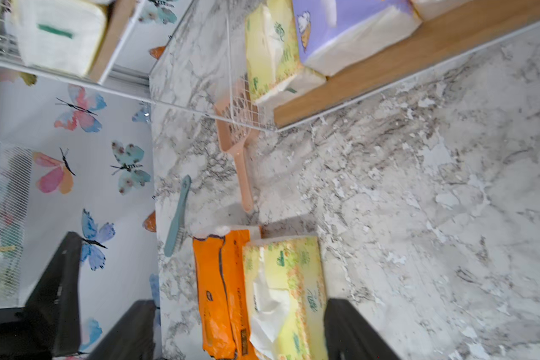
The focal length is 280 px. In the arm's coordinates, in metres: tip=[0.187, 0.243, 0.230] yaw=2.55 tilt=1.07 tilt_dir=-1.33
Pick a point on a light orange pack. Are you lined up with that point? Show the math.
Light orange pack: pixel (217, 250)
Spot straight below the gripper: (459, 257)
Offset right in the image ≈ -0.246 m
Offset up in the image ≈ -0.016 m, ignoring height (the point only appears above the landing spot because of the viewpoint)
Image right, in the arm's axes = (cos(yaw), sin(yaw)) = (cos(2.55), sin(2.55)) = (-0.830, 0.558)
Image up, in the arm's axes = (-sin(yaw), cos(yaw)) = (-0.558, -0.830)
Move = offset right · image right + offset up · image up = -0.246 · (-0.830, 0.558) + (-0.016) · (-0.558, -0.830) = (0.213, -0.124) m
Target = tip + move = (0.187, 0.243) + (0.213, -0.124) = (0.400, 0.119) m
Distance to move = √(0.213² + (-0.124)²) = 0.246 m
Lined up (within 0.02 m)? 0.246 ≥ 0.02, so no
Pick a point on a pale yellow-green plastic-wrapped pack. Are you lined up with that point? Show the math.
Pale yellow-green plastic-wrapped pack: pixel (285, 288)
Spot straight below the gripper: (459, 257)
Offset right in the image ≈ -0.141 m
Offset up in the image ≈ -0.043 m
Image right, in the arm's axes = (cos(yaw), sin(yaw)) = (cos(2.55), sin(2.55)) = (-0.830, 0.558)
Image up, in the arm's axes = (-sin(yaw), cos(yaw)) = (-0.558, -0.830)
Move = offset right · image right + offset up · image up = -0.141 · (-0.830, 0.558) + (-0.043) · (-0.558, -0.830) = (0.141, -0.043) m
Target = tip + move = (0.187, 0.243) + (0.141, -0.043) = (0.328, 0.200) m
Distance to move = √(0.141² + (-0.043)²) = 0.147 m
Lined up (within 0.02 m)? 0.147 ≥ 0.02, so no
